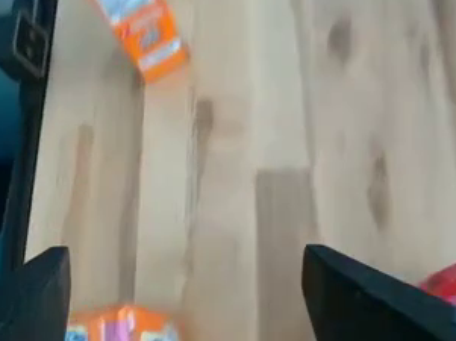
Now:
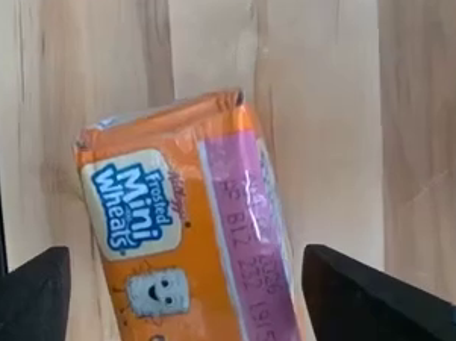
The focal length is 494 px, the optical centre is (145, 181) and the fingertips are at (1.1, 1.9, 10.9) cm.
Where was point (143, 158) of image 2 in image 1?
[78, 328]
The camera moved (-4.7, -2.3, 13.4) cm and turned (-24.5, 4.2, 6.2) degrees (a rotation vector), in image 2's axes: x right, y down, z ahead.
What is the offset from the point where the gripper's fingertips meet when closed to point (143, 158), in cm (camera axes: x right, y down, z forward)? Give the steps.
Same point in image 1: (78, 328)
Lens distortion: small
With the camera's turn undone = (78, 328) rotated by (24.5, -4.2, -6.2) degrees = (48, 121)
Disparity in x = 48 - 143 = -95 px
Pixels from centre = 48 - 145 = -97 px
Depth = (focal length · move right - pixels from centre · move ahead) / disparity = (494 · (-4.7) - (-97) · 13.4) / (-95) = (-2321.8 - (-1299.8)) / (-95) = -1022 / (-95) = 10.8 cm
Right of the camera = (x - centre x) · depth / focal length = (143 - 145) · 10.8 / 494 = 0.0 cm
Down from the camera = (y - centre y) · depth / focal length = (158 - 181) · 10.8 / 494 = -0.5 cm
Offset = (right, down, depth) - fingertips = (0.0, -0.5, 10.8) - (1.1, 1.9, 10.9) = (-1.1, -2.4, -0.1) cm
If I closed now, would that point be between the fingertips? no
